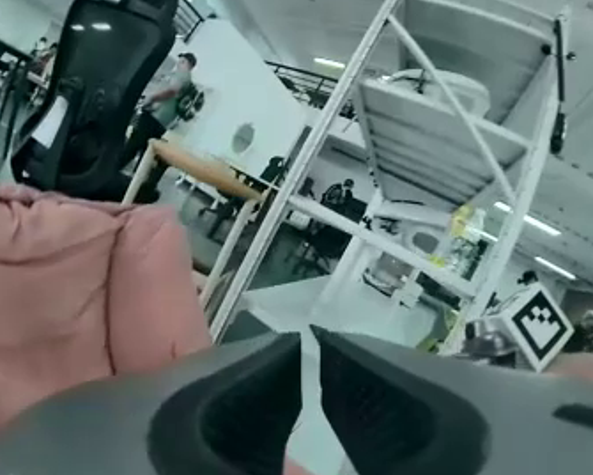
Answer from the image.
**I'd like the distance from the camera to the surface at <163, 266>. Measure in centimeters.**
The surface at <163, 266> sits about 49.6 cm away.

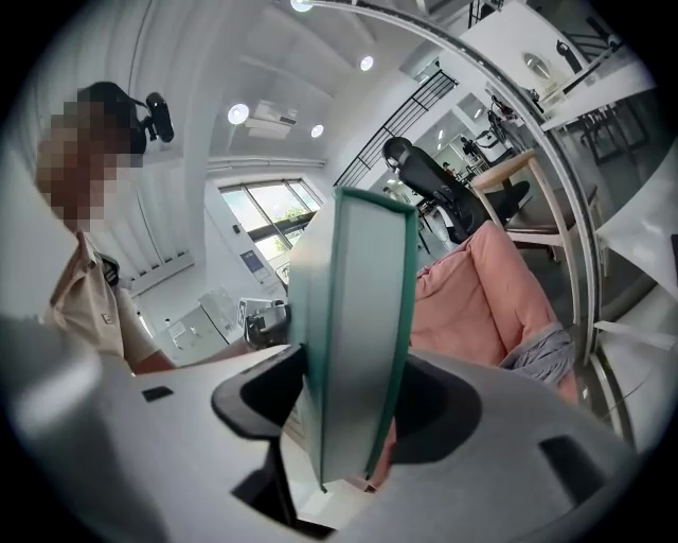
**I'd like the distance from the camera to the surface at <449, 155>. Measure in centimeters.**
The surface at <449, 155> sits about 421.7 cm away.

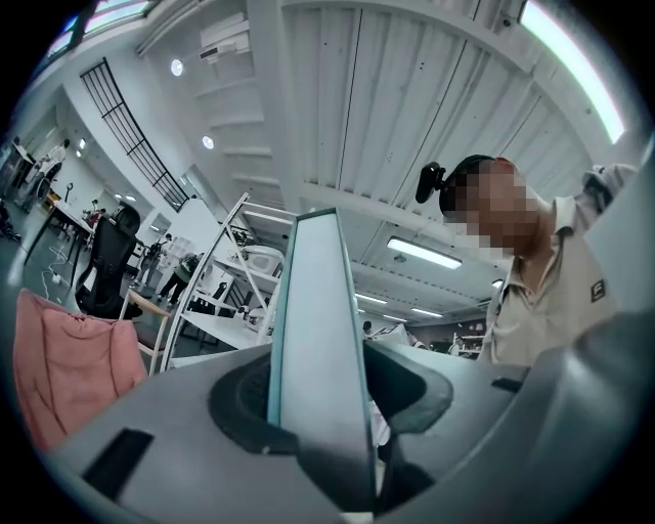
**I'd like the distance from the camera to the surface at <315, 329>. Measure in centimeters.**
The surface at <315, 329> sits about 9.2 cm away.

